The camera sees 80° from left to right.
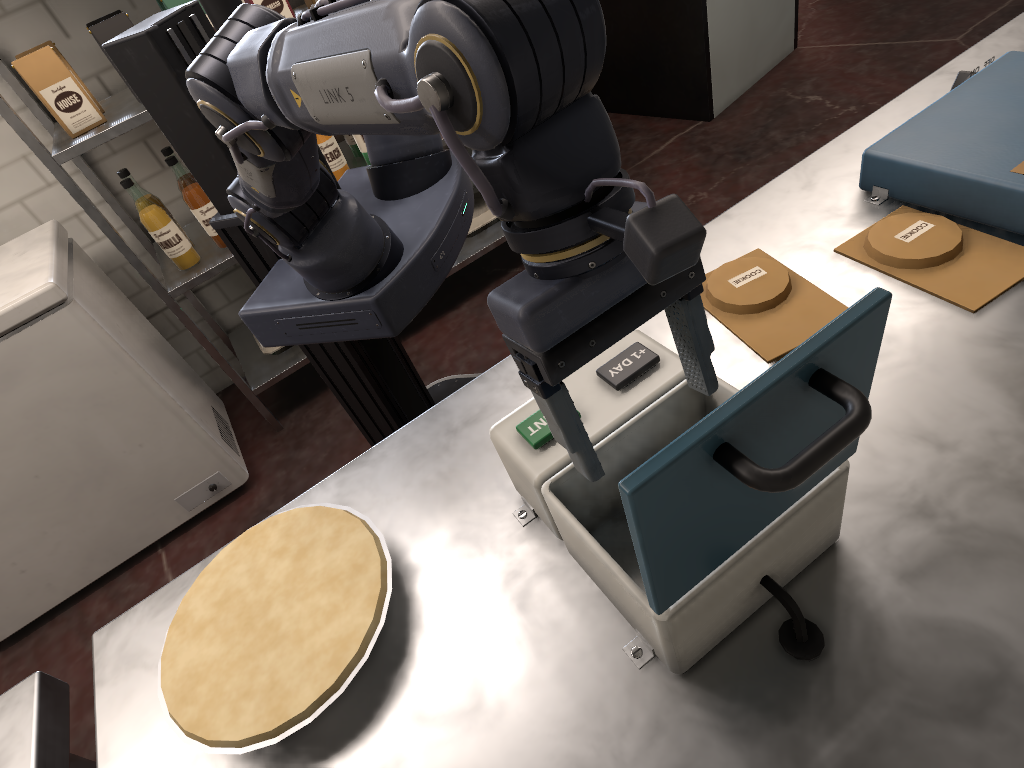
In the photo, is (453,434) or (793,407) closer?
(793,407)

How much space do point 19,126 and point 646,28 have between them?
239.8cm

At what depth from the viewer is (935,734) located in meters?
0.348

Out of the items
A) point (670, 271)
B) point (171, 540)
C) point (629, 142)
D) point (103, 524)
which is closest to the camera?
point (670, 271)

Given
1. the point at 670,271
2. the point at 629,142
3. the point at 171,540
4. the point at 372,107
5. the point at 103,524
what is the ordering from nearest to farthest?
the point at 670,271, the point at 372,107, the point at 103,524, the point at 171,540, the point at 629,142

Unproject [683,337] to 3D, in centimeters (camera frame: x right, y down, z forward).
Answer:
(10.7, -2.9, 38.2)

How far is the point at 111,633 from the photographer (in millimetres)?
575

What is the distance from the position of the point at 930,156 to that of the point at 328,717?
769 mm

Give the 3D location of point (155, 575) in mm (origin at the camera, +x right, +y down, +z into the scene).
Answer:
(-1086, 583, 1859)

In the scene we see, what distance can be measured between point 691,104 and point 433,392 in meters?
2.032

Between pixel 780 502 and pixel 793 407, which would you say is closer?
pixel 793 407

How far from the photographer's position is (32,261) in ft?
5.136

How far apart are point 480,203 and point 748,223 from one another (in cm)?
174.4

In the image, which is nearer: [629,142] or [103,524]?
[103,524]

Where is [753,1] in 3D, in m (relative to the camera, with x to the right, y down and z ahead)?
(1.071, -1.696, 2.707)

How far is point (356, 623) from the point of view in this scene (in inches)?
18.26

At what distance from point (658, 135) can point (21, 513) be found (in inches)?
110.37

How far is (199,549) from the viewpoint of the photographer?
188.1 cm

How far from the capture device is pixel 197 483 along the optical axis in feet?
6.156

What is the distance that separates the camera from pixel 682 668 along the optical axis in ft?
1.310

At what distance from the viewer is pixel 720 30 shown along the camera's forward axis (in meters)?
2.624

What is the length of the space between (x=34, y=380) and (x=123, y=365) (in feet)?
0.623

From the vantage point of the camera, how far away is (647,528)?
272mm
